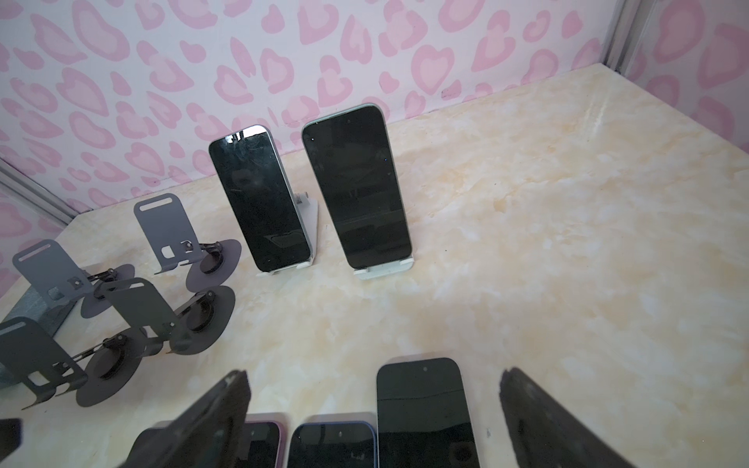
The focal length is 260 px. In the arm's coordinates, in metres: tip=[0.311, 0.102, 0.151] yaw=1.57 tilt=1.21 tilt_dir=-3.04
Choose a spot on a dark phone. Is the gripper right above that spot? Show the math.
Dark phone: pixel (425, 433)
Going straight down, the gripper lands at: (423, 437)
Error right in the picture ~ 0.001 m
Error up in the picture ~ 0.002 m
Picture right, in the arm's axes = (cos(yaw), sin(yaw)) = (cos(1.57), sin(1.57)) = (0.001, 1.000)
Picture up, in the arm's axes = (-sin(yaw), cos(yaw)) = (-1.000, 0.001)
Move = error right * picture right + error up * picture up = 0.001 * (0.001, 1.000) + 0.002 * (-1.000, 0.001) = (-0.002, 0.001) m
New position = tip + move = (0.311, 0.102) + (-0.002, 0.001) = (0.309, 0.103) m
Distance to move = sqrt((-0.002)**2 + 0.001**2) = 0.002 m
Lined up (within 0.02 m)? 0.002 < 0.02, so yes
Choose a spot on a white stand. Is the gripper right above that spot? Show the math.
White stand: pixel (399, 265)
Going straight down, the gripper lands at: (423, 437)
Error right in the picture ~ -0.008 m
Error up in the picture ~ 0.140 m
Picture right, in the arm's axes = (cos(yaw), sin(yaw)) = (cos(1.57), sin(1.57)) = (0.001, 1.000)
Picture up, in the arm's axes = (-sin(yaw), cos(yaw)) = (-1.000, 0.001)
Move = error right * picture right + error up * picture up = -0.008 * (0.001, 1.000) + 0.140 * (-1.000, 0.001) = (-0.140, -0.008) m
New position = tip + move = (0.311, 0.102) + (-0.140, -0.008) = (0.171, 0.094) m
Distance to move = sqrt((-0.140)**2 + (-0.008)**2) = 0.140 m
Lined up (within 0.02 m)? 0.140 >= 0.02, so no
